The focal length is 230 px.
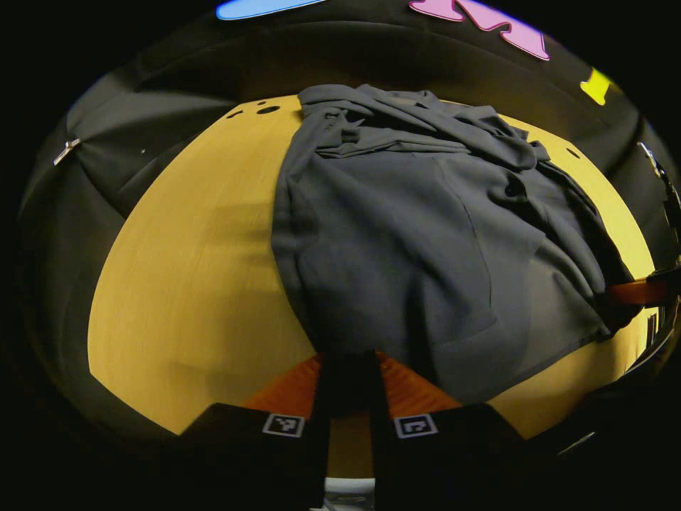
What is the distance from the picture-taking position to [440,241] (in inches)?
6.65

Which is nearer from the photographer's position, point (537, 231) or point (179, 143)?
point (537, 231)

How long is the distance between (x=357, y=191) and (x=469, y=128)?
229 mm

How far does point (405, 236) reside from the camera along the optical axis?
0.171m

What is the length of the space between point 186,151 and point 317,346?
46.9 cm

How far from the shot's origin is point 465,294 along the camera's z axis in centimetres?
14.0

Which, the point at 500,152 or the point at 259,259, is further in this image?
the point at 500,152

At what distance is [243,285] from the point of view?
0.169m

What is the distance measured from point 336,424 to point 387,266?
132 millimetres

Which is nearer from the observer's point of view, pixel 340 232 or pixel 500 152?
pixel 340 232

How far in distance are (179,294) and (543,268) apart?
0.335m

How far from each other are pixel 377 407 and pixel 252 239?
0.176 m

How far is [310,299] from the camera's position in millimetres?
155

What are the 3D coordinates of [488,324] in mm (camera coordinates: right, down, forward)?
(103, 55, 128)

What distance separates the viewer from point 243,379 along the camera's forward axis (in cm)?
12.7

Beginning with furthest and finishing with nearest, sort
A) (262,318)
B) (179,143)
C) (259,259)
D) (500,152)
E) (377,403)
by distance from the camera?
1. (179,143)
2. (500,152)
3. (259,259)
4. (262,318)
5. (377,403)

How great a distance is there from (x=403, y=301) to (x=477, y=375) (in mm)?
82

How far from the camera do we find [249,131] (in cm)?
33.2

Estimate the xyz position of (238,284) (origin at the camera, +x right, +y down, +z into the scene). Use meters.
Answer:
(-0.083, 0.026, 0.170)

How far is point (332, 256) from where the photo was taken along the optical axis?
0.172m

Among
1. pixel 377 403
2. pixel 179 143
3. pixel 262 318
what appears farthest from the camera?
pixel 179 143

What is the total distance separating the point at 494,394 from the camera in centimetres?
10.0

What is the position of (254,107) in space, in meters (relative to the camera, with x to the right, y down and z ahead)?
(-0.220, -0.418, 0.420)
